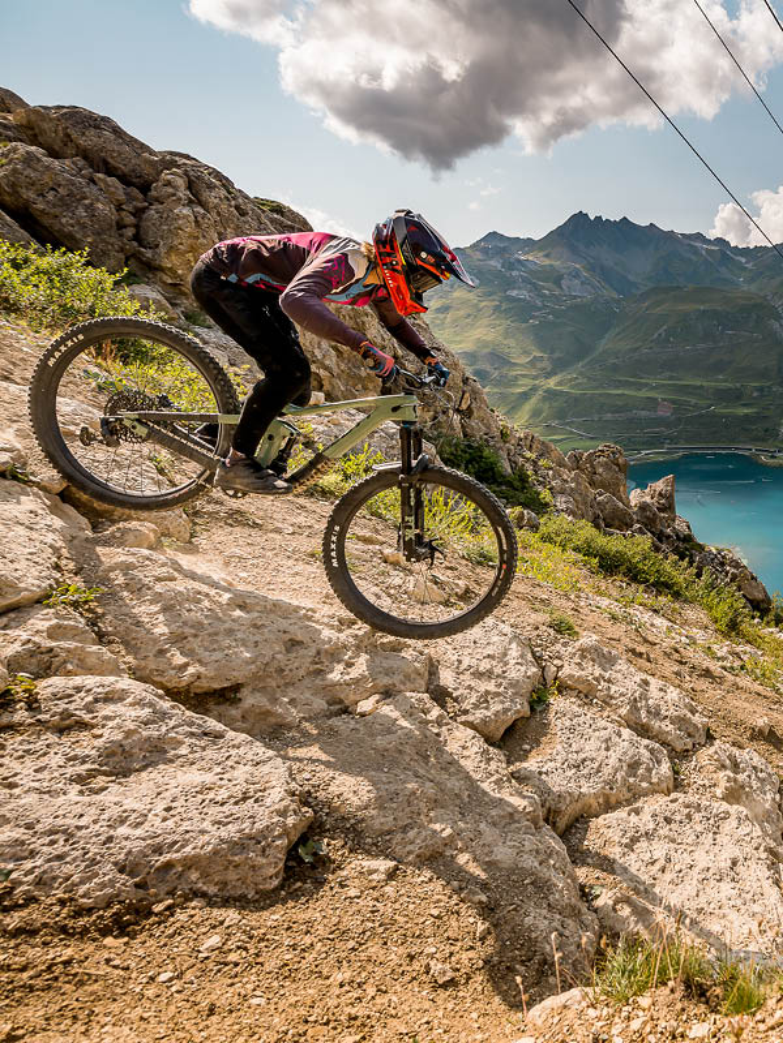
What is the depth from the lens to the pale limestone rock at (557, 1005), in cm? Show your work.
Edge pixels: (525, 1022), (588, 991)
Physical size parallel to the image plane ~ 31.7 cm
Size in the image = sqrt((588 - 525)**2 + (1022 - 991)**2) = 70 px
Focal length ~ 550 px
Distance = focal length * physical size / size in the image = 550 * 31.7 / 70 = 249.1 cm
